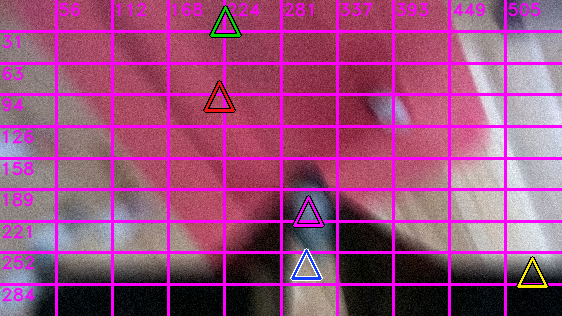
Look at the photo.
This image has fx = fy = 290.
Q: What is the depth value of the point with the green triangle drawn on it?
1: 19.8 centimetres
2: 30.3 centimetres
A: 1
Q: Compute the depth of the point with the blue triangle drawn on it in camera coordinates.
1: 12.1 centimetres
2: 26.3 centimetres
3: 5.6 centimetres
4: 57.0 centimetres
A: 2
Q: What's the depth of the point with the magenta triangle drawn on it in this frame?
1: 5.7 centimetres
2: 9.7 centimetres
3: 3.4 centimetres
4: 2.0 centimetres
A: 2
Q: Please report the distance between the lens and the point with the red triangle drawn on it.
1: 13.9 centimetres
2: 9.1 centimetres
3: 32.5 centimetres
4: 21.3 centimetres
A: 4
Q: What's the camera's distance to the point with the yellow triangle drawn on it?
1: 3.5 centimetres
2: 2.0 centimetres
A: 1
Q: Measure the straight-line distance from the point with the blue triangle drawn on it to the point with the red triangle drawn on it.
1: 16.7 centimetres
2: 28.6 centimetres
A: 1
